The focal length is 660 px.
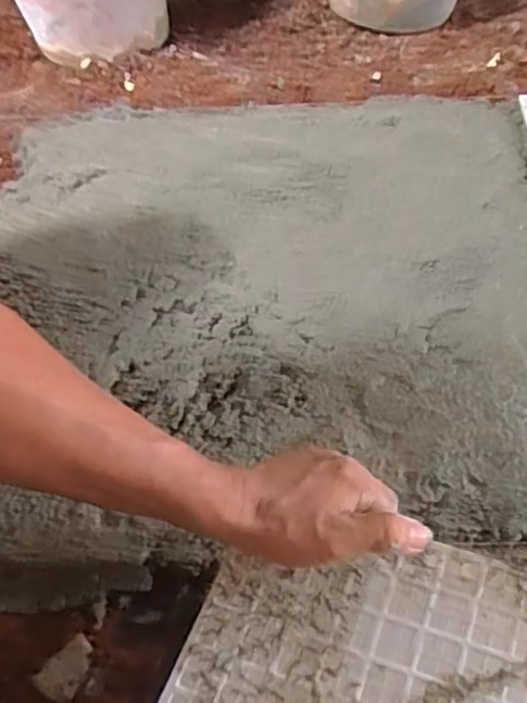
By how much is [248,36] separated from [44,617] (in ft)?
2.883

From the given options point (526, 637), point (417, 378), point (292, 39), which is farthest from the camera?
point (292, 39)

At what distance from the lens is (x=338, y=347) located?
587 mm

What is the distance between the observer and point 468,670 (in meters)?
0.338

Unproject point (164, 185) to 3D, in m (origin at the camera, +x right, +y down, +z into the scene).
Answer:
(-0.105, -0.185, 0.796)

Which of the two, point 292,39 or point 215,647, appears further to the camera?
point 292,39

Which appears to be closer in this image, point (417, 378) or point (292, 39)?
point (417, 378)

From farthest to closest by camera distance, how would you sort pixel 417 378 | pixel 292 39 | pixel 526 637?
1. pixel 292 39
2. pixel 417 378
3. pixel 526 637

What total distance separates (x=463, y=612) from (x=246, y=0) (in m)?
1.062

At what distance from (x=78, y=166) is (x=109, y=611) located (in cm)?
55.1

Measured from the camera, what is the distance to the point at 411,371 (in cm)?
55.2

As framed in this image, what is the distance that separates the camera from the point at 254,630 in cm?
37.3

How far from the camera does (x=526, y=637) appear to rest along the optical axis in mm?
342

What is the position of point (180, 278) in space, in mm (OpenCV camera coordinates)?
(-75, -68, 677)

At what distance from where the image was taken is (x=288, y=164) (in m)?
0.793

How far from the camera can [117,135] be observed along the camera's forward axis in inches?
34.52

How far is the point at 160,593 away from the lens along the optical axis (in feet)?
1.578

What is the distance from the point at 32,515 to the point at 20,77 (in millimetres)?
755

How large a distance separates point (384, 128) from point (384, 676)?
2.153ft

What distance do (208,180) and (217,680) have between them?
1.864 feet

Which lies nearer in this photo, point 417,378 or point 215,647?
point 215,647

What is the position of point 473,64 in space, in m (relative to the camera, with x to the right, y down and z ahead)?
(0.303, -0.401, 0.933)

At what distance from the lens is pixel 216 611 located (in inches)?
15.14
